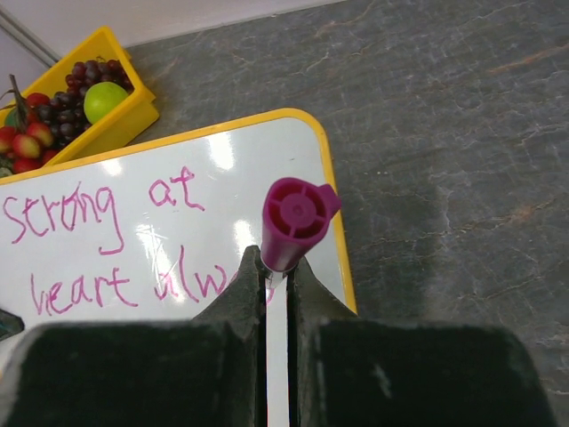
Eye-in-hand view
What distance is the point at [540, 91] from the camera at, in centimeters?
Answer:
34.4
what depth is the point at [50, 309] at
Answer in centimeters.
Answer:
29.9
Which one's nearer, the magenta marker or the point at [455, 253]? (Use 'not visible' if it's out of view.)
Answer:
magenta marker
